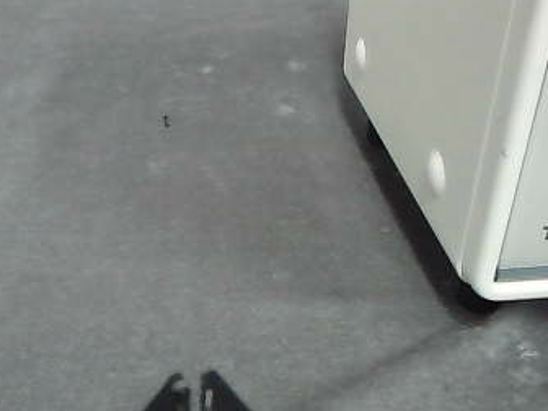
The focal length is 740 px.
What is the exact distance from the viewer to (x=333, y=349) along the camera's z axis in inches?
11.46

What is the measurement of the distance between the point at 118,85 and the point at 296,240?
0.700 feet

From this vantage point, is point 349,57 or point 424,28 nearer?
point 424,28

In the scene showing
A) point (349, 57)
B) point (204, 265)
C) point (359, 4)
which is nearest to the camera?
point (204, 265)

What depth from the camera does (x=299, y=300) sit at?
31.6 centimetres

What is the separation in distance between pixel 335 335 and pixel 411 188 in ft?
0.246

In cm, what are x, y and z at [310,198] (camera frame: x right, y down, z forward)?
(1.9, -0.4, 38.5)

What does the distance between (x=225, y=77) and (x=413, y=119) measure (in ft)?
0.719

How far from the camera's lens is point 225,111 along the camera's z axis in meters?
0.470

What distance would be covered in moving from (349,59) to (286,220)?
0.116 m

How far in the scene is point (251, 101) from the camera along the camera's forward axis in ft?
1.583

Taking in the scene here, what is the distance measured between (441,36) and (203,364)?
0.500 feet

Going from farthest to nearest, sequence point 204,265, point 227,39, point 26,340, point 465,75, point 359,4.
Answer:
point 227,39, point 359,4, point 204,265, point 26,340, point 465,75

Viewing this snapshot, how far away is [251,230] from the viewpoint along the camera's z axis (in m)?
0.359

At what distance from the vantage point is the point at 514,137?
0.246 m

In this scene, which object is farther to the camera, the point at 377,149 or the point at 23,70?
the point at 23,70

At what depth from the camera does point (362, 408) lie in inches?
10.48

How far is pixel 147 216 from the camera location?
36.7 centimetres

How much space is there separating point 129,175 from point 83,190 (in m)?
0.027

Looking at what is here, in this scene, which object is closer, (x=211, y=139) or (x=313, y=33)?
(x=211, y=139)

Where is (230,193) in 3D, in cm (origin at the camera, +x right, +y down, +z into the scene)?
(-2.3, -0.6, 38.7)

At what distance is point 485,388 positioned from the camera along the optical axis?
27.7 centimetres

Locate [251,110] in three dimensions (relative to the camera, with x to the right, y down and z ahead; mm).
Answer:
(-14, -61, 471)
